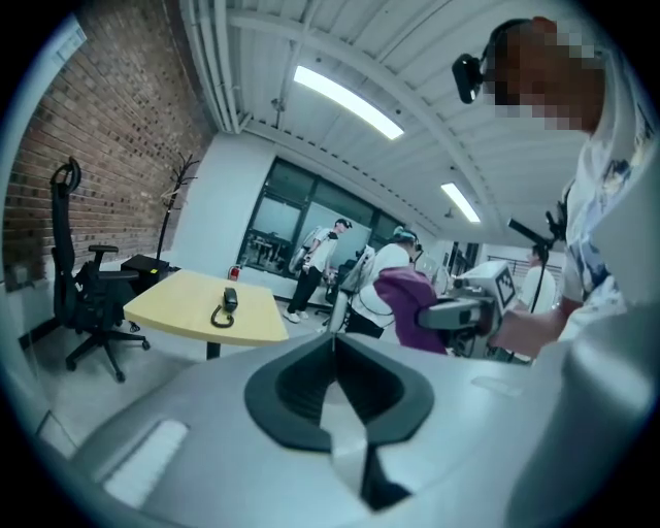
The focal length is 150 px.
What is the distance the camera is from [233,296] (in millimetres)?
568

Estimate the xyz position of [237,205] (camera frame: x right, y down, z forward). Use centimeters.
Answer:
(-157.3, -88.6, 228.1)

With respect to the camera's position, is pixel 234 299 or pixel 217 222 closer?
pixel 234 299

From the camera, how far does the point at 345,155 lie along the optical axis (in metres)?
2.469

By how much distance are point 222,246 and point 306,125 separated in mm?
2375

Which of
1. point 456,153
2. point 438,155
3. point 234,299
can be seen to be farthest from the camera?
point 438,155

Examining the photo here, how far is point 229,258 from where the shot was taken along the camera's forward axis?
7.746 feet

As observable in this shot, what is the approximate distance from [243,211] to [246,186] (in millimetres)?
441

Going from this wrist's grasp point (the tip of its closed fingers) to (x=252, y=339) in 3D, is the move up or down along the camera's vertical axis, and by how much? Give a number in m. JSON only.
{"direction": "down", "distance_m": 0.220}

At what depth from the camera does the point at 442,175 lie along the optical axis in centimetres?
198.7

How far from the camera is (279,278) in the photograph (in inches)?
113.76

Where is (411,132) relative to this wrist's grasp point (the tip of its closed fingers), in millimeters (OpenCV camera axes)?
(975, -1633, 1395)

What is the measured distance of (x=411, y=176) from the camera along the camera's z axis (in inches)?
93.46

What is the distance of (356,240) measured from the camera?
11.757 ft

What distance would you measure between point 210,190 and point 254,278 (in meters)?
1.691

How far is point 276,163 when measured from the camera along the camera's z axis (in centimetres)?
262.3

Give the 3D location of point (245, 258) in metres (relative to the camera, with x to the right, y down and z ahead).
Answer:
(-1.617, -0.016, 2.691)

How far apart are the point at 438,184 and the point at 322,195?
221.0 cm

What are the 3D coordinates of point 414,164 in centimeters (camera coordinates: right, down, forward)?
(126.5, -148.1, 206.2)

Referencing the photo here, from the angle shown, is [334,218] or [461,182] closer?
[461,182]

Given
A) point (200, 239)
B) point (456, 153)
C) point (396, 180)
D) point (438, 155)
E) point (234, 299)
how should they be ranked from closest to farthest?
point (234, 299) < point (456, 153) < point (438, 155) < point (200, 239) < point (396, 180)

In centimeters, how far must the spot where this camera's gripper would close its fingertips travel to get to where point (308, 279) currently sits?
228.0

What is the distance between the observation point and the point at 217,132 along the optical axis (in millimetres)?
1833

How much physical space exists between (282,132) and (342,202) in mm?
1825

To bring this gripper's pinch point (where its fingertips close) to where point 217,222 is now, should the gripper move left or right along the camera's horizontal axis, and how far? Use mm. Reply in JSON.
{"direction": "left", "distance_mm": 1899}

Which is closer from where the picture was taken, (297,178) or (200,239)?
(200,239)

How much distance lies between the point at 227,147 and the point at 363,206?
2975mm
